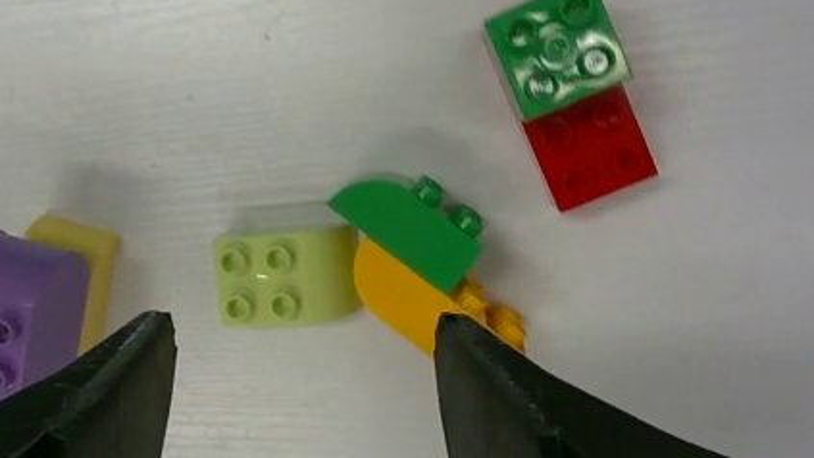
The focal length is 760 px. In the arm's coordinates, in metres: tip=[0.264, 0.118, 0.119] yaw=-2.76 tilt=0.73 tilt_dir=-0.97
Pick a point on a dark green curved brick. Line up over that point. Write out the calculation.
Dark green curved brick: pixel (433, 235)
Going straight down, the gripper lands at: (362, 247)
Offset right in the picture ≈ 0.022 m
Offset up in the picture ≈ 0.004 m
Picture right, in the arm's axes = (cos(yaw), sin(yaw)) = (cos(-2.76), sin(-2.76)) = (-0.928, -0.372)
Picture up, in the arm's axes = (-sin(yaw), cos(yaw)) = (0.372, -0.928)
Move = offset right × picture right + offset up × picture up = 0.022 × (-0.928, -0.372) + 0.004 × (0.372, -0.928) = (-0.019, -0.012) m
Goal = tip + move = (0.264, 0.118) + (-0.019, -0.012) = (0.245, 0.106) m
Distance to move = √((-0.019)² + (-0.012)²) = 0.022 m
Lined up to begin with (within 0.02 m)? 0.022 ≥ 0.02, so no
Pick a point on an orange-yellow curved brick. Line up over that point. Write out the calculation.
Orange-yellow curved brick: pixel (391, 289)
Going straight down, the gripper lands at: (362, 247)
Offset right in the picture ≈ 0.009 m
Offset up in the picture ≈ -0.012 m
Picture right, in the arm's axes = (cos(yaw), sin(yaw)) = (cos(-2.76), sin(-2.76)) = (-0.928, -0.372)
Picture up, in the arm's axes = (-sin(yaw), cos(yaw)) = (0.372, -0.928)
Move = offset right × picture right + offset up × picture up = 0.009 × (-0.928, -0.372) + (-0.012) × (0.372, -0.928) = (-0.013, 0.008) m
Goal = tip + move = (0.264, 0.118) + (-0.013, 0.008) = (0.251, 0.126) m
Distance to move = √((-0.013)² + 0.008²) = 0.015 m
Lined up to begin with (within 0.02 m)? 0.015 < 0.02, so yes
